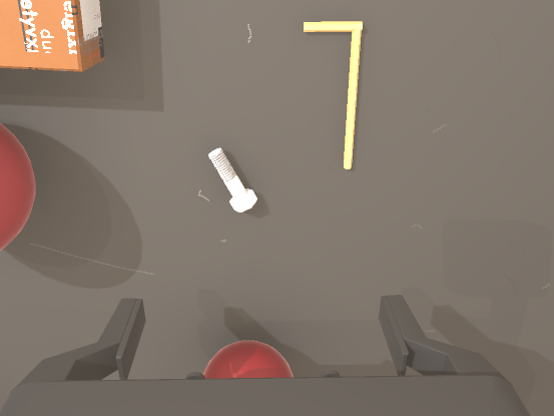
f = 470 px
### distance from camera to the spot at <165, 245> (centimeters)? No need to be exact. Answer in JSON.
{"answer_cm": 20}

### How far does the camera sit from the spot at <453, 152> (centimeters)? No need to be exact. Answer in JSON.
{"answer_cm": 19}

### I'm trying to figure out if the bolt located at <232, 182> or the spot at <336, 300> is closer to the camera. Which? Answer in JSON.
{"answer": "bolt located at <232, 182>"}

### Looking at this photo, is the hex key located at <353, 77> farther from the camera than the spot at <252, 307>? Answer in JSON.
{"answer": false}

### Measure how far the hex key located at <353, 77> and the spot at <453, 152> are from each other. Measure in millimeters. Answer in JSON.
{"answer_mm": 53}

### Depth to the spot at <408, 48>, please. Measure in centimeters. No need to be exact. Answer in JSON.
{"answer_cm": 17}

